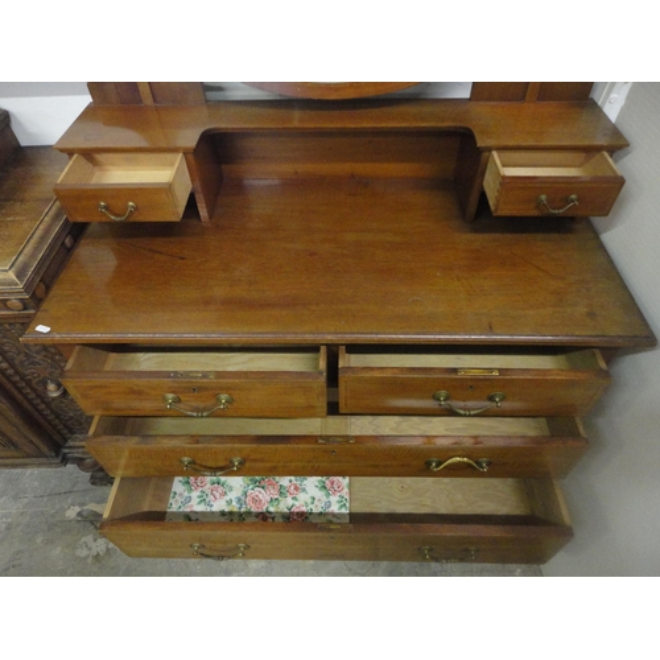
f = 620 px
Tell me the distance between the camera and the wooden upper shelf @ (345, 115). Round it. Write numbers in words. one hundred twenty centimetres
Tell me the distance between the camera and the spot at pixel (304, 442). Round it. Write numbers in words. one hundred twenty-one centimetres
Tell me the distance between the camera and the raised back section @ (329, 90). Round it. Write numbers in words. one hundred seventeen centimetres
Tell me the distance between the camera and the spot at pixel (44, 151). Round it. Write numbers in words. one hundred forty-one centimetres
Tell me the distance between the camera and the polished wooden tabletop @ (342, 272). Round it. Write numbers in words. one hundred seventeen centimetres
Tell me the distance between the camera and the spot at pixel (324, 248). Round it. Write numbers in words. one hundred twenty-two centimetres
